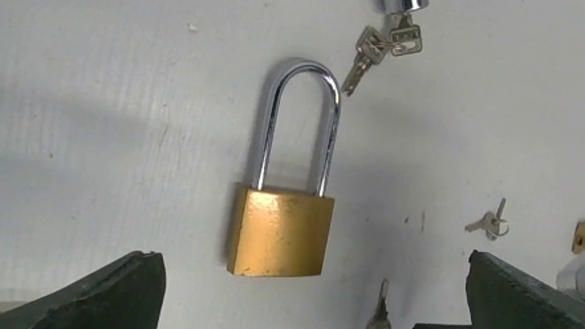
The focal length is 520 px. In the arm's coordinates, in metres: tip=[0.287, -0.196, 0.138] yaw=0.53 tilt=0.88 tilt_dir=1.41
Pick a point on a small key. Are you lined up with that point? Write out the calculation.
Small key: at (372, 48)
Spot straight below the gripper: (158, 189)
Gap right in the picture: about 0.127 m
Gap up in the picture: about 0.067 m
Picture right, in the arm's axes = (cos(yaw), sin(yaw)) = (cos(0.53), sin(0.53)) = (0.863, 0.506)
Picture up, in the arm's axes = (-sin(yaw), cos(yaw)) = (-0.506, 0.863)
Move = gap right * picture right + gap up * picture up = 0.127 * (0.863, 0.506) + 0.067 * (-0.506, 0.863) = (0.076, 0.122) m
New position = tip + move = (0.287, -0.196) + (0.076, 0.122) = (0.363, -0.074) m
Distance to move = sqrt(0.076^2 + 0.122^2) = 0.144 m
Lined up (within 0.02 m)? 0.144 >= 0.02, so no
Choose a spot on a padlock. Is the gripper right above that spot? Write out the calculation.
Padlock: at (280, 224)
Spot straight below the gripper: (158, 189)
Gap right in the picture: about 0.058 m
Gap up in the picture: about -0.024 m
Picture right, in the arm's axes = (cos(yaw), sin(yaw)) = (cos(0.53), sin(0.53)) = (0.863, 0.506)
Picture up, in the arm's axes = (-sin(yaw), cos(yaw)) = (-0.506, 0.863)
Move = gap right * picture right + gap up * picture up = 0.058 * (0.863, 0.506) + (-0.024) * (-0.506, 0.863) = (0.062, 0.009) m
New position = tip + move = (0.287, -0.196) + (0.062, 0.009) = (0.349, -0.187) m
Distance to move = sqrt(0.062^2 + 0.009^2) = 0.063 m
Lined up (within 0.02 m)? 0.063 >= 0.02, so no
